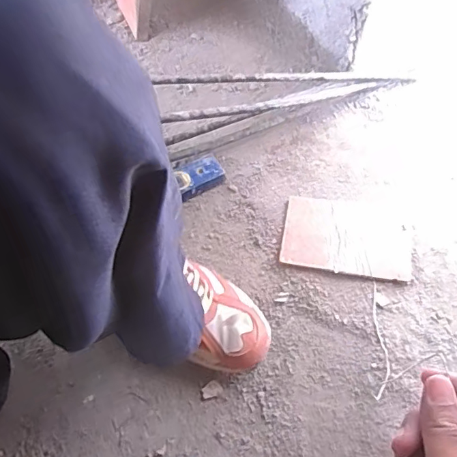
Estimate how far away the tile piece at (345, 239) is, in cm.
68.8
